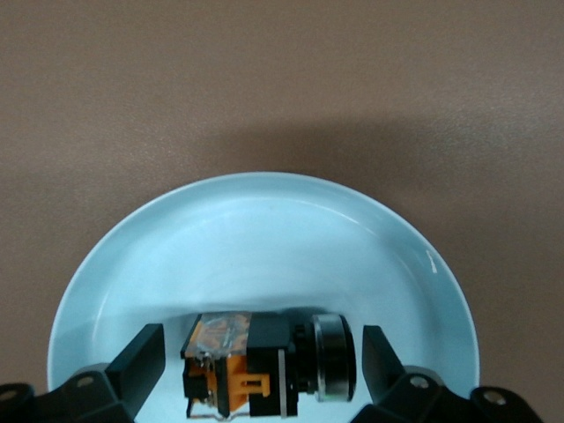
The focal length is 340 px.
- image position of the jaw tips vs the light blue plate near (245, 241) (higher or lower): Lower
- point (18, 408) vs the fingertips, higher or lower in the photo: Lower
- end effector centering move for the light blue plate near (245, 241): Left: 1 centimetre, up: 5 centimetres
